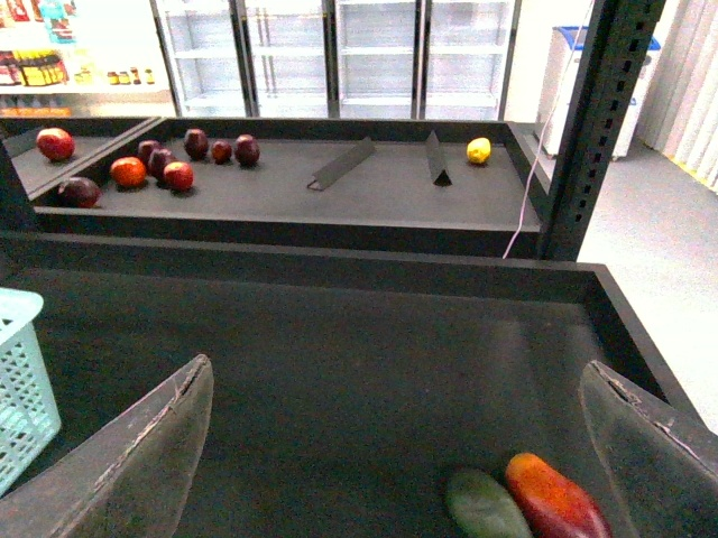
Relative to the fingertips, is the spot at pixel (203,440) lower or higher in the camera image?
lower
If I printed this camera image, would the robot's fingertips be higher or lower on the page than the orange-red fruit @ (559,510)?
higher
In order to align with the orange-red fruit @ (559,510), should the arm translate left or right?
right
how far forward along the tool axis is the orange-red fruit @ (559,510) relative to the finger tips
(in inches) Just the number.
7.4
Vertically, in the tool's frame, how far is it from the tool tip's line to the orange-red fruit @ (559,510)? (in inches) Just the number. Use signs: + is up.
-14.0
